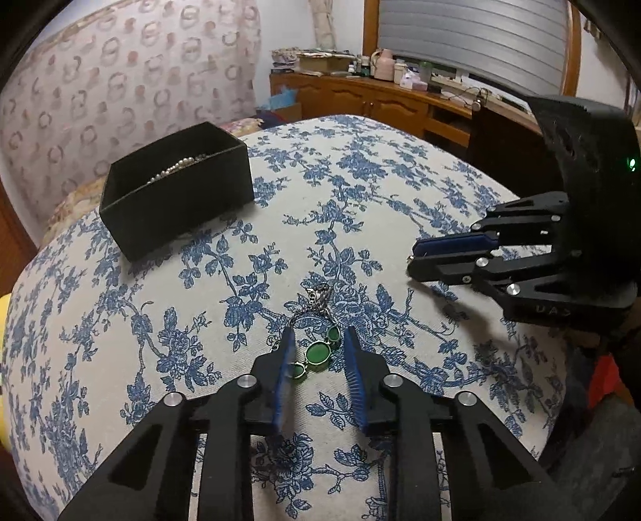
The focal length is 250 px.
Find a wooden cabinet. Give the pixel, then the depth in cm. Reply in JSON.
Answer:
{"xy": [381, 104], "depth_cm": 116.0}

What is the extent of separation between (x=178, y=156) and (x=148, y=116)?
73.14 inches

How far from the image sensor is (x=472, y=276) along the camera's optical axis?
120 millimetres

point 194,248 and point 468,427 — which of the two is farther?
point 194,248

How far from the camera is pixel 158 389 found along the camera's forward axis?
107mm

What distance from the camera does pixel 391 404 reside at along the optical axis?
0.226 feet

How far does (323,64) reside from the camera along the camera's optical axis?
1.252 meters

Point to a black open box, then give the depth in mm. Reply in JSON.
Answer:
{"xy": [176, 188], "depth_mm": 154}

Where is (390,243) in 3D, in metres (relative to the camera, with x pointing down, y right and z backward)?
(-0.022, 0.054, -0.181)

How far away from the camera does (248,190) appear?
0.658ft

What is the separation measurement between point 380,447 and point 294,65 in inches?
87.94

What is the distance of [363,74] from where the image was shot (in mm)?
1348

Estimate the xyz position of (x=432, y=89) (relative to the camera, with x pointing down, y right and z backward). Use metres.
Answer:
(-1.148, 0.700, -1.109)

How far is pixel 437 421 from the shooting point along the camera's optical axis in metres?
0.061

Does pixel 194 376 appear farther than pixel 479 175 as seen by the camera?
No

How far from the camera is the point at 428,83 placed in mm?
1109

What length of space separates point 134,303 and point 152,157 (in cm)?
17.9

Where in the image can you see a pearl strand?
(176, 168)

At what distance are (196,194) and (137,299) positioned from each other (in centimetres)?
9.3

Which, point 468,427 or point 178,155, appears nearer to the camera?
point 468,427

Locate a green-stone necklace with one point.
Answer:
(316, 353)
